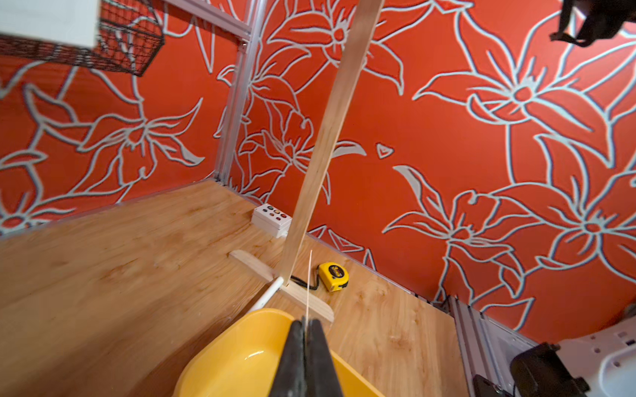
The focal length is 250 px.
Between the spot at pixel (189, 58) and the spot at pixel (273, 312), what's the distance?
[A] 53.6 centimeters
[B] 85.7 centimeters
A
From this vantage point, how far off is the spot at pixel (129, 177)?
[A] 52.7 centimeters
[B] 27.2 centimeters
A
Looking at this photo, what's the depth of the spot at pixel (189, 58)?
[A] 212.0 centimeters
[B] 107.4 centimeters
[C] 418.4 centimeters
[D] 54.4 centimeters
D
